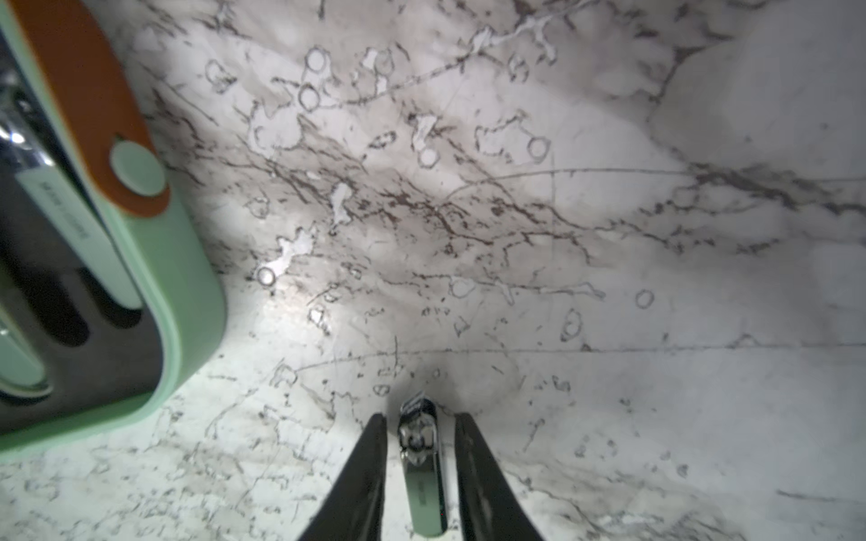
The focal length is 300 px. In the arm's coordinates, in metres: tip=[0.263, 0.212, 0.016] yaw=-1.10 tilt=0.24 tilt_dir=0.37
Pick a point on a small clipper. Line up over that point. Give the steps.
Small clipper: at (416, 431)
Spot straight below the gripper: (424, 436)
Error right in the image ~ -0.003 m
Error up in the image ~ 0.003 m
Image right, in the arm's axes = (cos(yaw), sin(yaw)) = (cos(-1.10), sin(-1.10)) = (0.454, -0.891)
Image up, in the arm's axes = (-sin(yaw), cos(yaw)) = (0.891, 0.454)
Move = error right * image right + error up * image up = -0.003 * (0.454, -0.891) + 0.003 * (0.891, 0.454) = (0.001, 0.004) m
Goal = tip + move = (0.263, 0.212) + (0.001, 0.004) = (0.264, 0.216) m
Distance to move = sqrt(0.001**2 + 0.004**2) = 0.004 m
Already lined up (within 0.02 m)? 0.004 < 0.02, so yes
